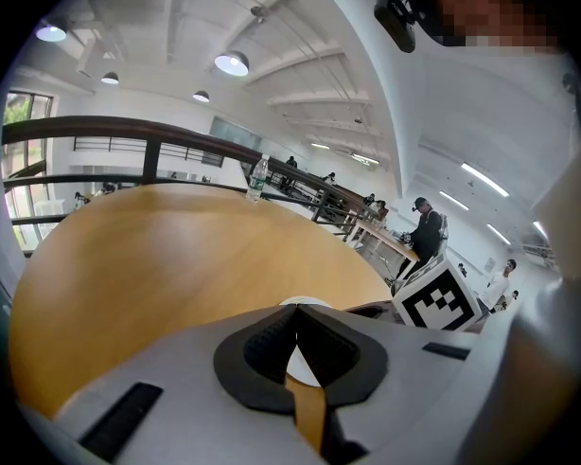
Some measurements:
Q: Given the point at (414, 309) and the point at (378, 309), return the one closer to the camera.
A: point at (414, 309)
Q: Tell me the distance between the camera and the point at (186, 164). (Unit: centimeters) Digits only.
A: 391.3
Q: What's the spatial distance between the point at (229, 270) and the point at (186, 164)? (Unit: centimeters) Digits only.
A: 546.6
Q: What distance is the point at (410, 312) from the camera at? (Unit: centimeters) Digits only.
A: 10.2
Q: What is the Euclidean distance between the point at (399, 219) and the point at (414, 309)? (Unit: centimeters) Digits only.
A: 627.9
